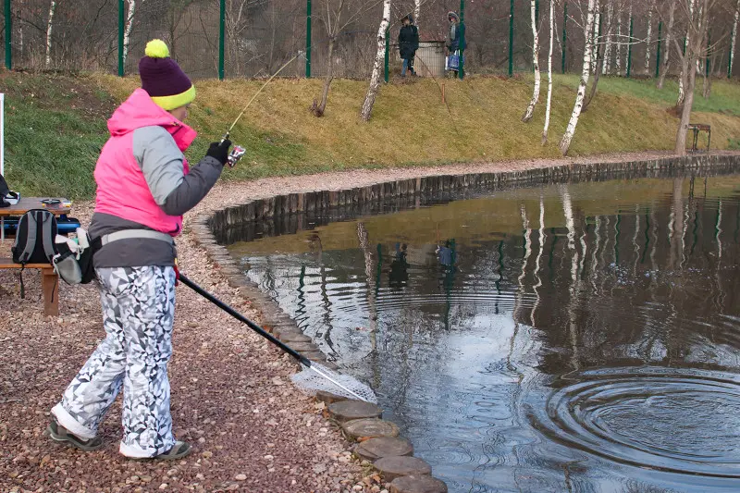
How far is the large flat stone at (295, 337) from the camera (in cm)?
631.6
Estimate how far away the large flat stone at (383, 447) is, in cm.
446.9
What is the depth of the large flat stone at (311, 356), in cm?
600.8
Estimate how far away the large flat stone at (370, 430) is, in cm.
473.4
